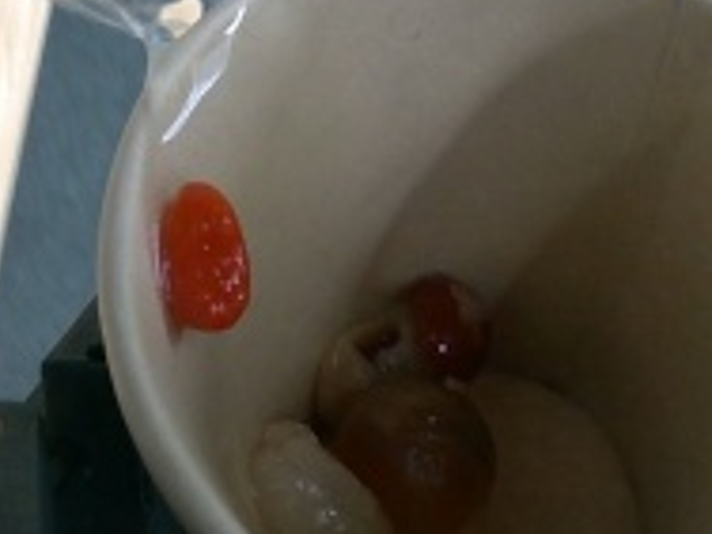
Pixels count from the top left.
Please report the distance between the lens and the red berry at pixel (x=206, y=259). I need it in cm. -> Approx. 8.5 cm.
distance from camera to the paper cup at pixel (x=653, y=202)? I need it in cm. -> Approx. 11.0 cm.
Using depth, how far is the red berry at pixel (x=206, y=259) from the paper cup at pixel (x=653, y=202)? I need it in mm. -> Approx. 62 mm.
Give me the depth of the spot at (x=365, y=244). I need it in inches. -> Approx. 5.2 in.
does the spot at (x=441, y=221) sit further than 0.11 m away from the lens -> Yes.
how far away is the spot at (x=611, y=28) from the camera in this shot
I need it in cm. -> Approx. 9.8 cm.
